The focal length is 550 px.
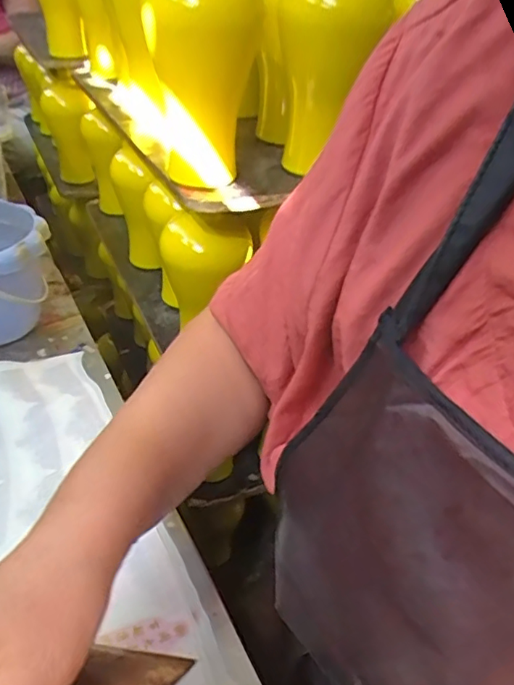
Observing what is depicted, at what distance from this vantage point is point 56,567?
0.215 metres

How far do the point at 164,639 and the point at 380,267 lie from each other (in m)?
0.269

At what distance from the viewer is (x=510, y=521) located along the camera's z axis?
19.3 cm

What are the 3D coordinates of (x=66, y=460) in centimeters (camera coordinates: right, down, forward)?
(-16.7, 10.3, 46.3)

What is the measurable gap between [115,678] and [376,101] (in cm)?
27.5

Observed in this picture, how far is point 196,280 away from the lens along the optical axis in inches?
25.67

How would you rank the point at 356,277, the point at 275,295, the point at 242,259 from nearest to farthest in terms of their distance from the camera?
the point at 356,277 → the point at 275,295 → the point at 242,259

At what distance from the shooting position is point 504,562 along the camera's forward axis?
0.192 metres

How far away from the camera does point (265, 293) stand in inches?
13.21

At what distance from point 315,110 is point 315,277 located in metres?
0.349

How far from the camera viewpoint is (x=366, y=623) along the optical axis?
9.02 inches

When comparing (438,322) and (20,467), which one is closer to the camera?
(438,322)

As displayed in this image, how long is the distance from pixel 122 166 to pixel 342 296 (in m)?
0.614

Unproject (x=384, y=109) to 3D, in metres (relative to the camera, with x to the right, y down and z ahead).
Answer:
(0.055, -0.100, 0.259)

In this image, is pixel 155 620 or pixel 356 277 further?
pixel 155 620

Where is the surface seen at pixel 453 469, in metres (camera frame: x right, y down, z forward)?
(0.073, 0.048, 0.207)

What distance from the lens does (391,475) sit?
8.74 inches

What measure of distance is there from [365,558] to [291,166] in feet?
1.533

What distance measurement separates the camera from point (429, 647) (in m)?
0.206

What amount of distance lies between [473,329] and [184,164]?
1.392 ft

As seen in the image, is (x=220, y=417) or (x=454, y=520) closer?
(x=454, y=520)

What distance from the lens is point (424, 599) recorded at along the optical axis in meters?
0.211

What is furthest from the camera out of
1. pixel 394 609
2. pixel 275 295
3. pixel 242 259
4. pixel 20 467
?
pixel 242 259
